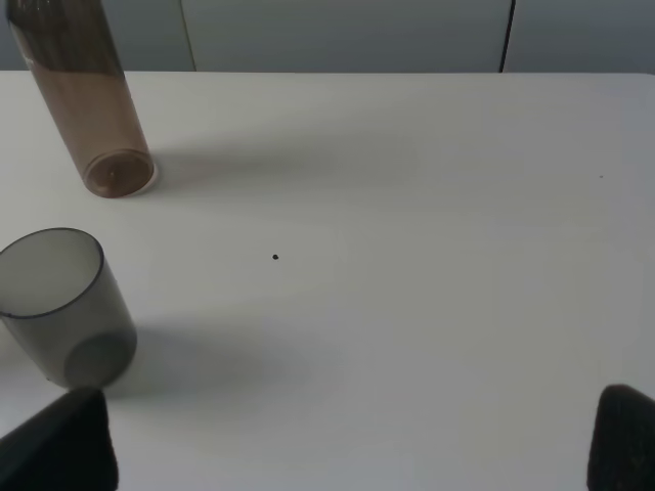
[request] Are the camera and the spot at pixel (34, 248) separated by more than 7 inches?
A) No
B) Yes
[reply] B) Yes
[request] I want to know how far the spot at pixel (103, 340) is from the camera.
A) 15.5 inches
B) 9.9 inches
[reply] A) 15.5 inches
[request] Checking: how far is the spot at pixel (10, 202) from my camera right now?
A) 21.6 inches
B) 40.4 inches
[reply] A) 21.6 inches
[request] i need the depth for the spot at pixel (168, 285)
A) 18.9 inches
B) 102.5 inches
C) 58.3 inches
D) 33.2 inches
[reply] A) 18.9 inches
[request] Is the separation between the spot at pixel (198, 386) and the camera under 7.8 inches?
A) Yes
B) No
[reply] B) No
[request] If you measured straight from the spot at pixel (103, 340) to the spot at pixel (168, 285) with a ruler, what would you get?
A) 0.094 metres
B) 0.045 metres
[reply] A) 0.094 metres
